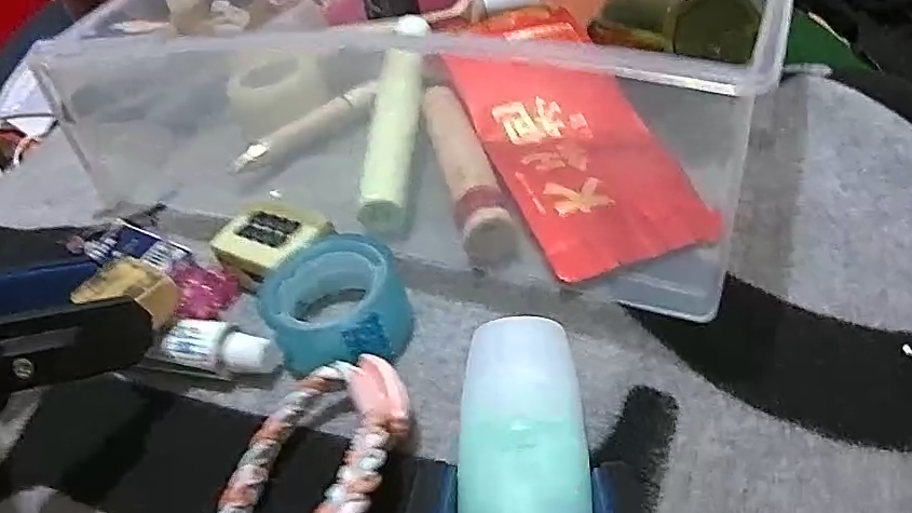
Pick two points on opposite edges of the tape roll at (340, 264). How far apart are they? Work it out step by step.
Physical size ≈ 3.6 cm
Opposite edges: (270, 332), (402, 283)
Size in the image = sqrt((402 - 270)^2 + (332 - 283)^2) = 141 px
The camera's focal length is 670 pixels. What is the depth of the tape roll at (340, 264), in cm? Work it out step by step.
Distance from the camera = focal length * physical size / size in the image = 670 * 3.6 / 141 = 17.1 cm
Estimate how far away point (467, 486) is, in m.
0.117
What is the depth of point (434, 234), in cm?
18.2
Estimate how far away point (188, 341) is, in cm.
16.6
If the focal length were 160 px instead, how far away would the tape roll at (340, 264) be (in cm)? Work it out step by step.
Distance from the camera = focal length * physical size / size in the image = 160 * 3.6 / 141 = 4.1 cm
